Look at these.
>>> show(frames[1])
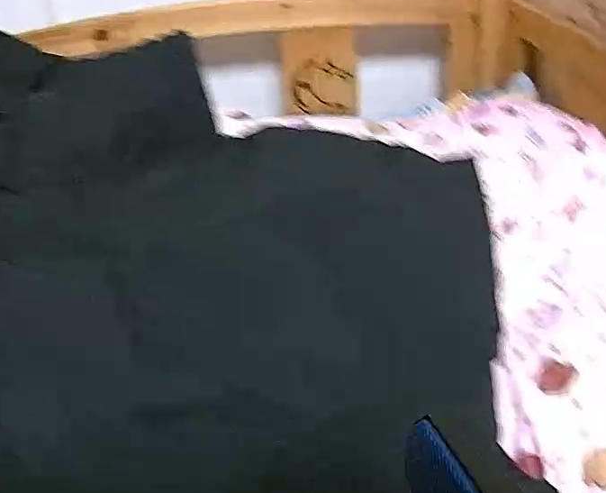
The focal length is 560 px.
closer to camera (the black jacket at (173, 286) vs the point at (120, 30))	The black jacket at (173, 286).
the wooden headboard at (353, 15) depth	81.2 cm.
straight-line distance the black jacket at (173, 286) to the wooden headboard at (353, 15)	68.5 cm.
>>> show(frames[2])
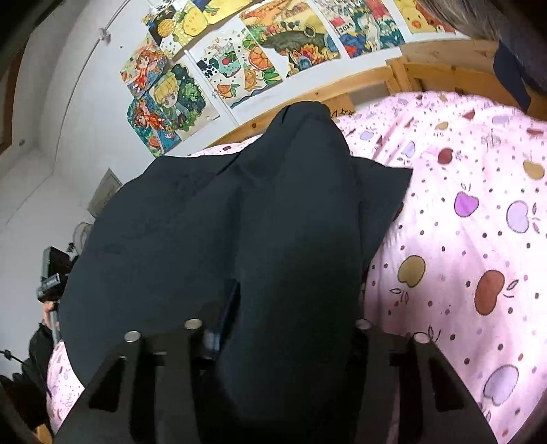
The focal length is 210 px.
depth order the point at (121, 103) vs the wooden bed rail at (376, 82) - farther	The point at (121, 103).
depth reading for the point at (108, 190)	128.5 cm.
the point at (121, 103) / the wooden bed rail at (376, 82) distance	127.8 cm.
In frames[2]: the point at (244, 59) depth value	62.8 cm.
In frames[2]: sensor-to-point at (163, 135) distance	91.5 cm.
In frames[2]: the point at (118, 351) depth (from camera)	5.1 cm.
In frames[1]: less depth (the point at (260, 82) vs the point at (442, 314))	The point at (442, 314).
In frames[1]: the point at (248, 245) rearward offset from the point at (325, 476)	7.7 cm.
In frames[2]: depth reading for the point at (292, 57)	59.9 cm.
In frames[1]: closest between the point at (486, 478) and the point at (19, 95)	The point at (486, 478).
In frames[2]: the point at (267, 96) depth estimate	72.9 cm.
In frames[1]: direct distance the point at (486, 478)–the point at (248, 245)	19.0 cm.
